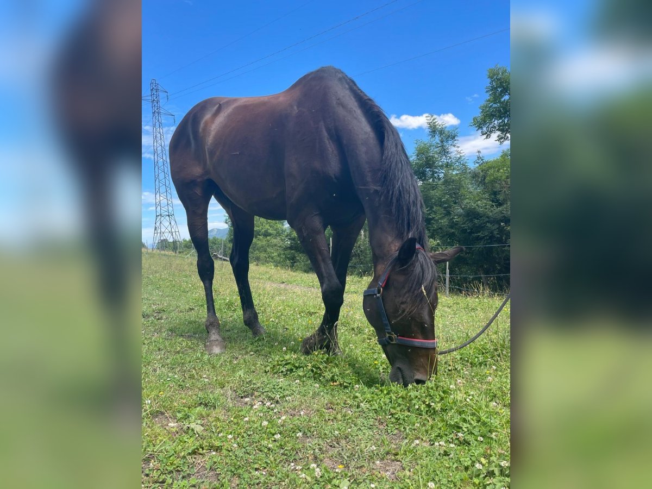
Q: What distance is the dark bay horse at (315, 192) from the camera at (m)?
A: 2.59 metres
